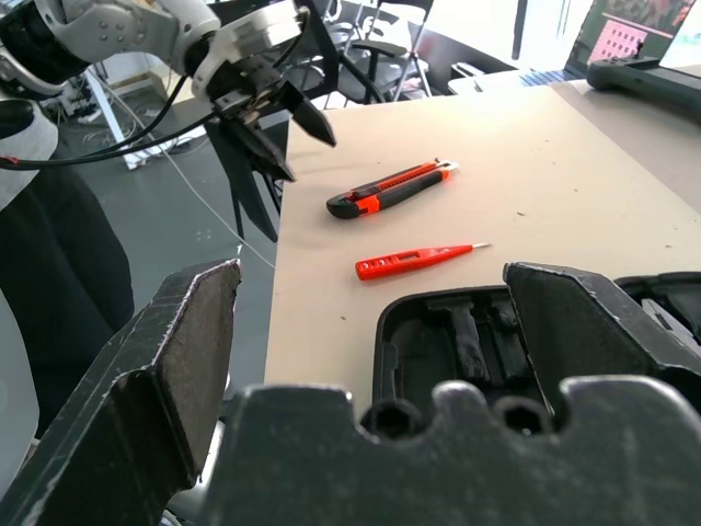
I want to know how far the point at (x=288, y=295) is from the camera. 37 centimetres
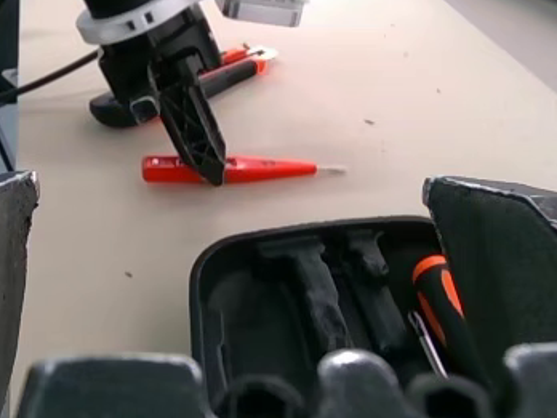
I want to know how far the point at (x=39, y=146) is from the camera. 39 centimetres
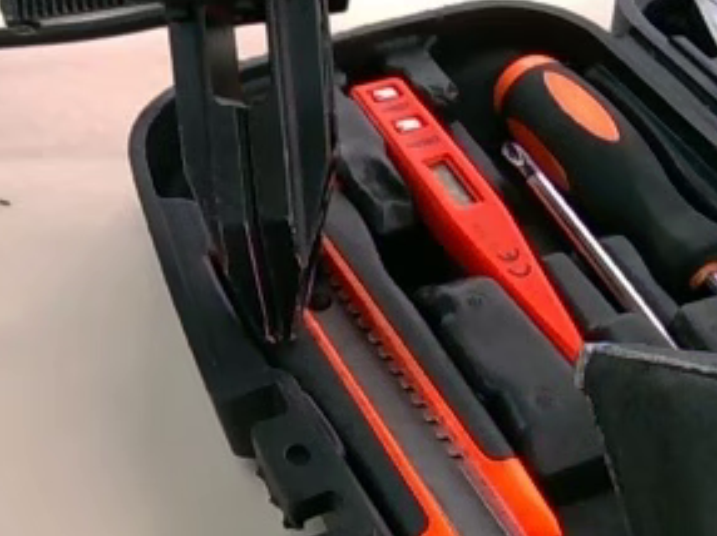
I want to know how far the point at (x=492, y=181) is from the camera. 27 centimetres
